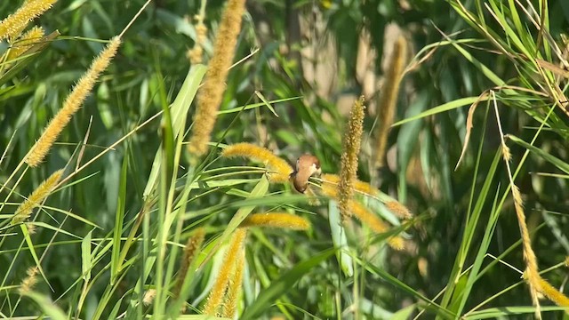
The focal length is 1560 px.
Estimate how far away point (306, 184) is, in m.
2.11
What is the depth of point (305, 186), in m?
2.12
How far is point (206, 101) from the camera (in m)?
1.70
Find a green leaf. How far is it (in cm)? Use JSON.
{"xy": [177, 118], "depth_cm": 194.5}
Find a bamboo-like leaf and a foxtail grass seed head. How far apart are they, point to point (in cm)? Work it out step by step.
Bamboo-like leaf: at (119, 222), depth ≈ 187.6 cm
Foxtail grass seed head: at (389, 98), depth ≈ 182.3 cm
Gap across the image ≈ 35.4 cm
Depth gap = 187.6 − 182.3 = 5.3 cm
Straight-line distance = √(gap across the image² + depth gap²) = √(35.4² + 5.3²) = 35.8 cm
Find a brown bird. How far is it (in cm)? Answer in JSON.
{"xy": [305, 172], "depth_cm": 212.7}
